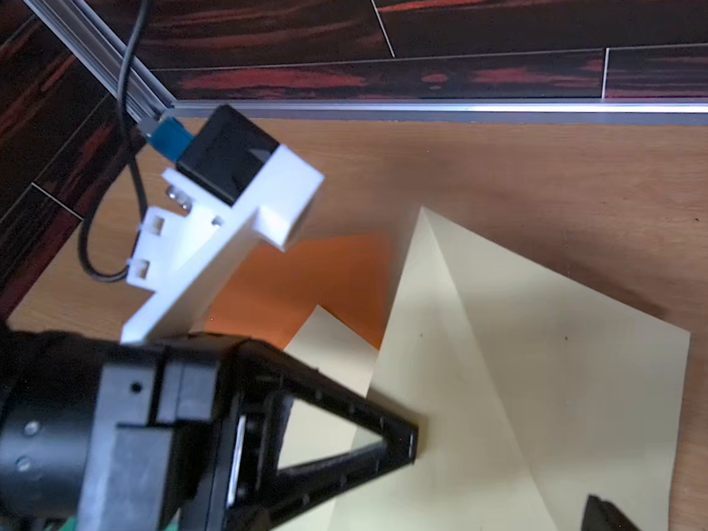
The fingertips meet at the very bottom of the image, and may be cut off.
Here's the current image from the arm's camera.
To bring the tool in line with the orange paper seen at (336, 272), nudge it left.
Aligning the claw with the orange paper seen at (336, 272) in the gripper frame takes 8 centimetres left and 8 centimetres down.
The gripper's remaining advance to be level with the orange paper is 30 centimetres.
